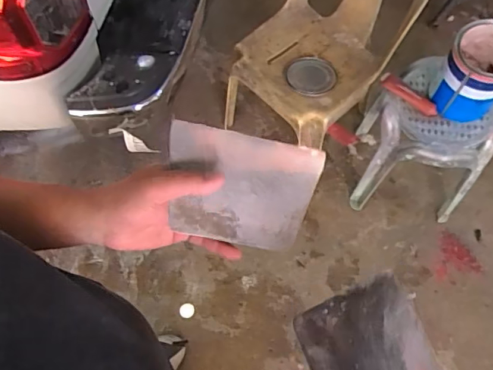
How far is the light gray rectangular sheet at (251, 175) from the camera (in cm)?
42.6
